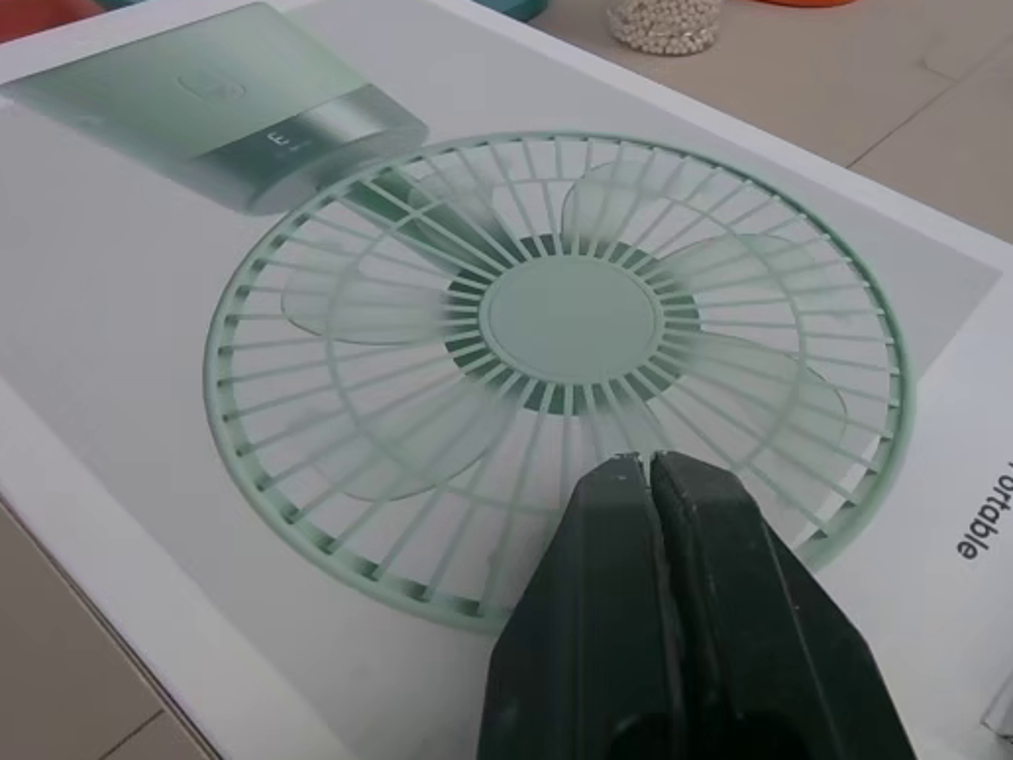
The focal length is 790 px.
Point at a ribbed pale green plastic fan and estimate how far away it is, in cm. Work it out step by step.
Location: (495, 313)
Edges: (216, 437), (884, 303)
Span in pixels = √((884 - 216)² + (437 - 303)²) = 681 px
Actual span ≈ 10.9 cm
Depth = focal length · actual span / span in pixels = 790 · 10.9 / 681 = 12.6 cm
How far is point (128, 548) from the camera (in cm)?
9.8
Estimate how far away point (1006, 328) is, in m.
0.14
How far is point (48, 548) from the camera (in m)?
0.10
